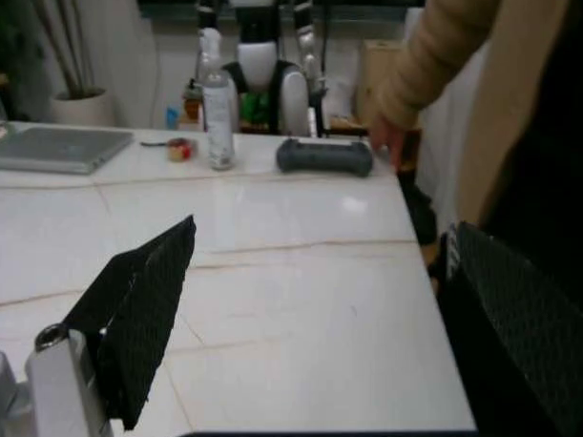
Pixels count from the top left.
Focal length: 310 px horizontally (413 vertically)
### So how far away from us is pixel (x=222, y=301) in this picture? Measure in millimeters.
Approximately 395 mm.

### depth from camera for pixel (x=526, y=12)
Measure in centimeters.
Looks like 35.3 cm.

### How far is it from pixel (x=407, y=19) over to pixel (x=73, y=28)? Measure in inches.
Close to 97.8 in.

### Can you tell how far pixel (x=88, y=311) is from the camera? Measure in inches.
It's about 2.9 in away.

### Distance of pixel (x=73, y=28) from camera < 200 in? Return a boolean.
true

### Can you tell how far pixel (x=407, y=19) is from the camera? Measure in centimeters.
Estimated at 202.6 cm.

